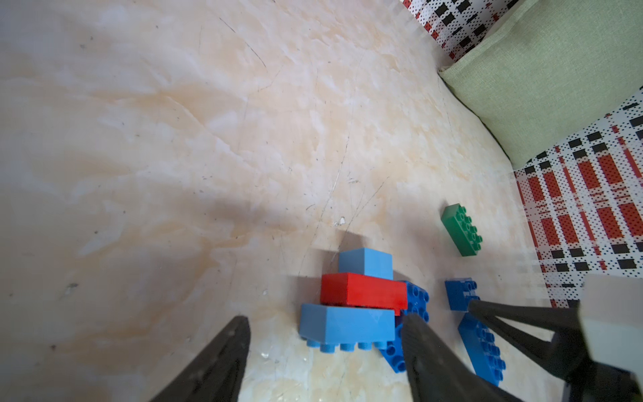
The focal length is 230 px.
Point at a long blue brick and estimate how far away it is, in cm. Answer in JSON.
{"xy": [331, 327], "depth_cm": 13.7}
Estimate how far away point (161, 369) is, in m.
0.110
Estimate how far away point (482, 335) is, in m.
0.254
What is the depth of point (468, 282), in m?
0.266
